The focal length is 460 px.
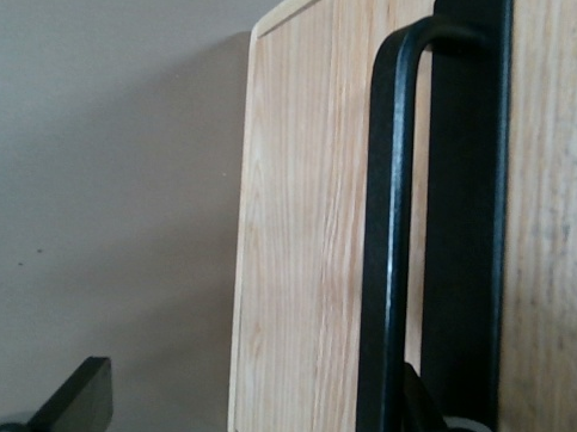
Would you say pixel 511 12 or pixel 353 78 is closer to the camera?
pixel 511 12

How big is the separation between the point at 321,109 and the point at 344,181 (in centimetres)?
6.6

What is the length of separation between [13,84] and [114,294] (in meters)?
0.157

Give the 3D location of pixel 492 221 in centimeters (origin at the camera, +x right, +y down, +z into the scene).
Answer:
(6.0, 0.1, 13.6)

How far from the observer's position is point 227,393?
0.384 meters

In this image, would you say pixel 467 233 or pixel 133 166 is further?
pixel 133 166

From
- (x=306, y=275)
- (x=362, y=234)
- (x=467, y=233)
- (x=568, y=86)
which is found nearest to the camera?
(x=568, y=86)

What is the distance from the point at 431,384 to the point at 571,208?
70 millimetres

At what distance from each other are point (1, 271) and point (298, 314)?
0.641 feet

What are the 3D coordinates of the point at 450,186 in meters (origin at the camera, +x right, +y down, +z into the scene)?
(0.052, -0.009, 0.148)

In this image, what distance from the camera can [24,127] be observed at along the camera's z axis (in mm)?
297

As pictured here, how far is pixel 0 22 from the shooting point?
0.284 meters

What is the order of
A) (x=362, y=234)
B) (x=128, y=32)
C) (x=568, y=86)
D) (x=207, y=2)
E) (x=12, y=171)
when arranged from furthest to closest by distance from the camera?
(x=207, y=2) → (x=128, y=32) → (x=12, y=171) → (x=362, y=234) → (x=568, y=86)

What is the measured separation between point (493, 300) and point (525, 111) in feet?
0.180

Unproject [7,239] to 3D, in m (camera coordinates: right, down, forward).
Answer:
(-0.184, 0.015, 0.299)

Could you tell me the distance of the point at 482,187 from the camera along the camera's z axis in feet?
0.458

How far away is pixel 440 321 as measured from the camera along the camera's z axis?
151 mm

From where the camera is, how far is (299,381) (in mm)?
282

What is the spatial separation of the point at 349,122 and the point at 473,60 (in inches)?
2.96

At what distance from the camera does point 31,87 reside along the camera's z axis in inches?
11.65

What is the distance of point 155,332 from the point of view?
1.150 ft

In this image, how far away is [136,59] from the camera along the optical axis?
0.324 m

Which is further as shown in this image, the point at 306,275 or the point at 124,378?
the point at 124,378
